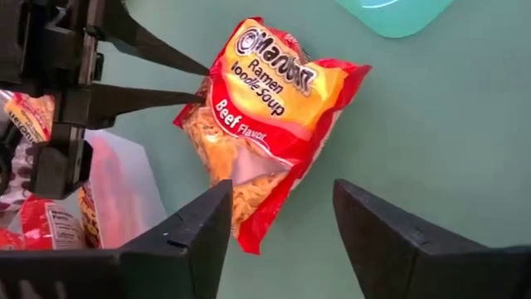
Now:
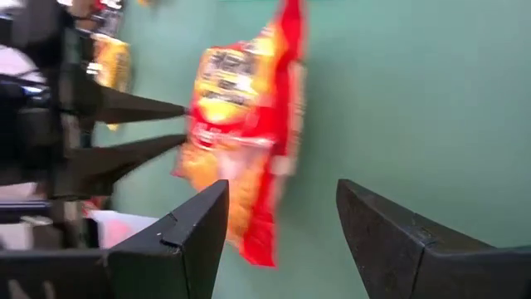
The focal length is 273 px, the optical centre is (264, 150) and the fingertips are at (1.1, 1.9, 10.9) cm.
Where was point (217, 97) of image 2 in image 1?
[247, 81]
